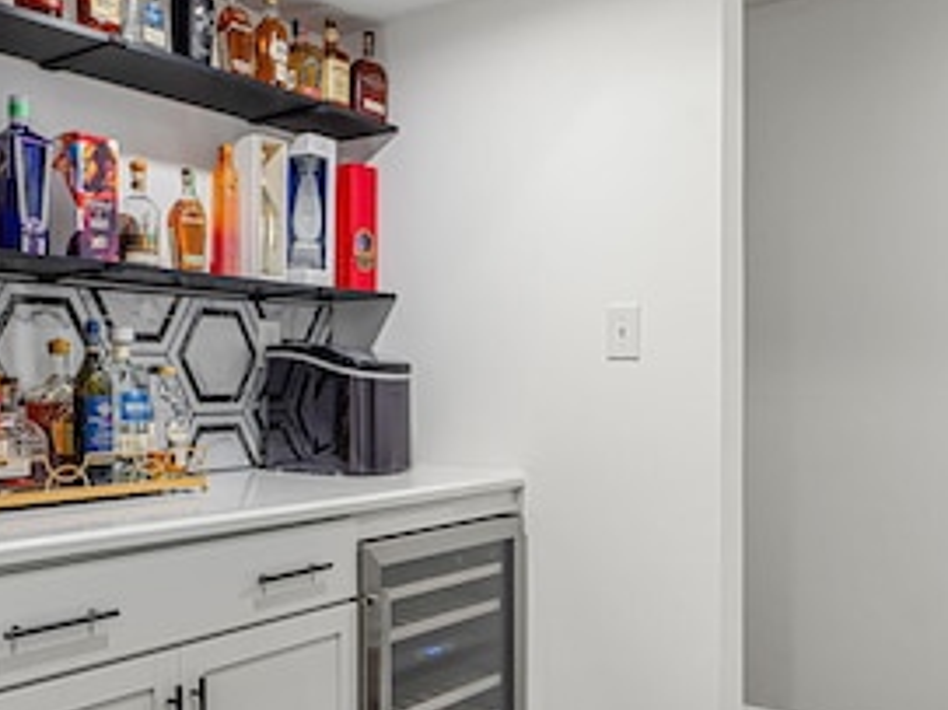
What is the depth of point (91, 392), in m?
1.986
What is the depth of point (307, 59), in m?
2.473
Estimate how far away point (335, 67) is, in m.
2.492
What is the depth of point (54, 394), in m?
1.999
